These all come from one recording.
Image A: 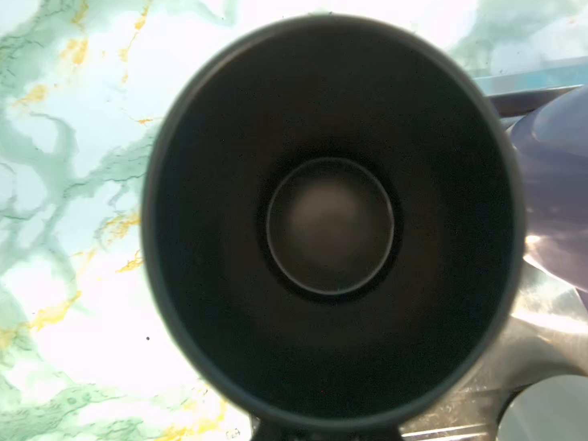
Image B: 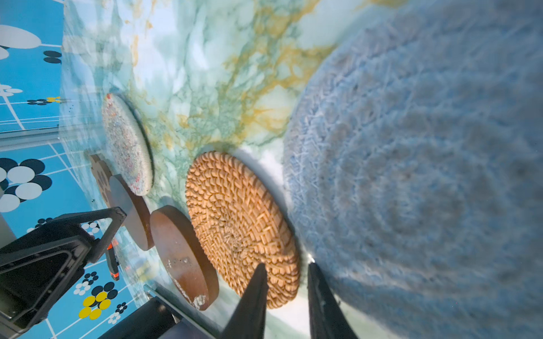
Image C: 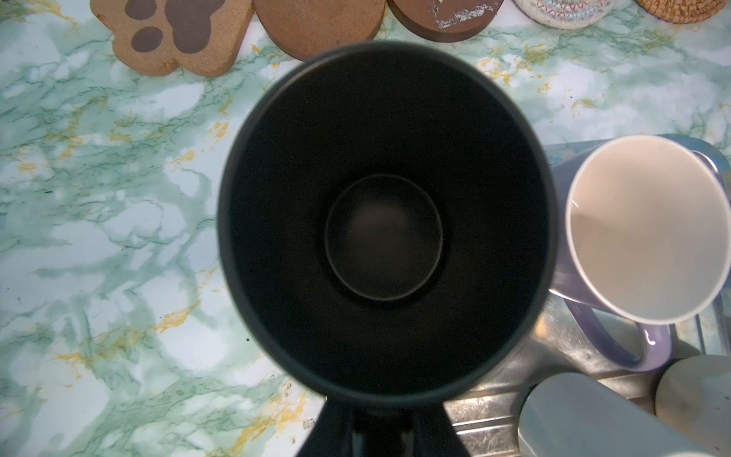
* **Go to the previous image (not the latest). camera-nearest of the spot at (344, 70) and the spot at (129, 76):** The spot at (344, 70).
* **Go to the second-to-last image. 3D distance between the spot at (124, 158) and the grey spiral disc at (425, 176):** 27.9 centimetres.
